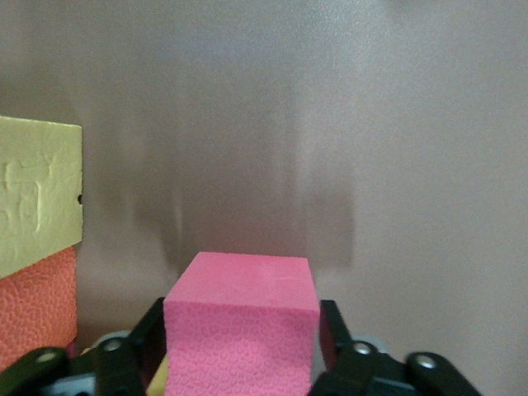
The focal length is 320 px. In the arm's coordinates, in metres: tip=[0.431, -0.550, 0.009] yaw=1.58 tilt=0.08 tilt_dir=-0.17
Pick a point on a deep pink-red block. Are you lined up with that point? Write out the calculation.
Deep pink-red block: at (239, 313)
Going straight down, the gripper lands at: (246, 322)
Offset right in the image ~ 0.000 m
Offset up in the image ~ 0.024 m
Image right, in the arm's axes = (cos(yaw), sin(yaw)) = (cos(1.58), sin(1.58)) = (-0.009, 1.000)
Image up, in the arm's axes = (-sin(yaw), cos(yaw)) = (-1.000, -0.009)
Move = offset right * image right + offset up * image up = 0.000 * (-0.009, 1.000) + 0.024 * (-1.000, -0.009) = (-0.024, 0.000) m
Target = tip + move = (0.431, -0.550) + (-0.024, 0.000) = (0.407, -0.550) m
Length of the move = sqrt((-0.024)**2 + 0.000**2) = 0.024 m
Lined up (within 0.02 m)? 0.024 >= 0.02, so no
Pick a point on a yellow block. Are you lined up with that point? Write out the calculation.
Yellow block: at (37, 194)
Going straight down, the gripper lands at: (246, 322)
Offset right in the image ~ -0.088 m
Offset up in the image ~ 0.071 m
Image right, in the arm's axes = (cos(yaw), sin(yaw)) = (cos(1.58), sin(1.58)) = (-0.009, 1.000)
Image up, in the arm's axes = (-sin(yaw), cos(yaw)) = (-1.000, -0.009)
Move = offset right * image right + offset up * image up = -0.088 * (-0.009, 1.000) + 0.071 * (-1.000, -0.009) = (-0.070, -0.089) m
Target = tip + move = (0.431, -0.550) + (-0.070, -0.089) = (0.361, -0.639) m
Length of the move = sqrt((-0.070)**2 + (-0.089)**2) = 0.113 m
Lined up (within 0.02 m)? 0.113 >= 0.02, so no
